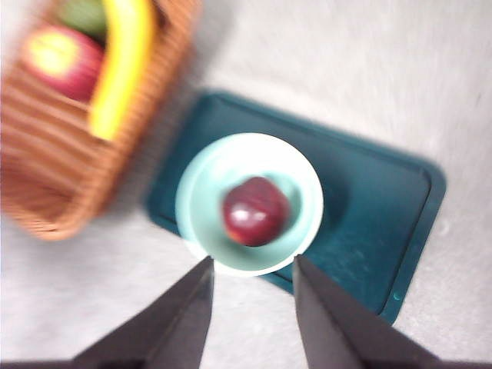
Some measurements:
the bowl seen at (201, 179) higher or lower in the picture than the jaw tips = Higher
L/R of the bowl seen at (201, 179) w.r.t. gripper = Left
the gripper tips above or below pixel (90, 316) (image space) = Above
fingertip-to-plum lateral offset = Right by 0.2cm
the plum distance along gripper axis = 15.3cm
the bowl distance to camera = 31.7cm
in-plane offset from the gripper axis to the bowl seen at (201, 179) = Left by 4.7cm, then down by 3.9cm
